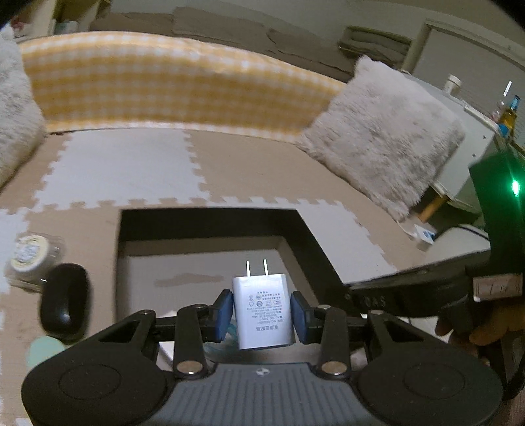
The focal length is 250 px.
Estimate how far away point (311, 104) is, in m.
0.583
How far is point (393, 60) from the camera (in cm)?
121.8
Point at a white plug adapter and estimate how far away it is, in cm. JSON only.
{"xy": [261, 298], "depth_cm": 14.2}
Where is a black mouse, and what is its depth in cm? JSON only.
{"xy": [66, 287], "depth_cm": 16.5}
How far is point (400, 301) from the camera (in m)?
0.117
